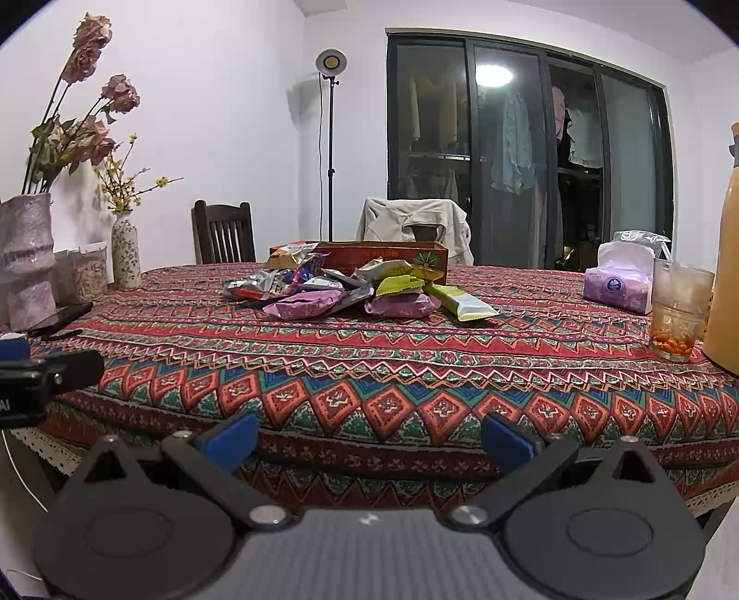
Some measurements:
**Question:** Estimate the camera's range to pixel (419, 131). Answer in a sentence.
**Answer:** It's 209 cm away.

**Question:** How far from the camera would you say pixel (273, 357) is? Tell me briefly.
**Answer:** Somewhere near 29 cm.

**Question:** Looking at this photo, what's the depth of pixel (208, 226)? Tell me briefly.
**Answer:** Estimated at 108 cm.

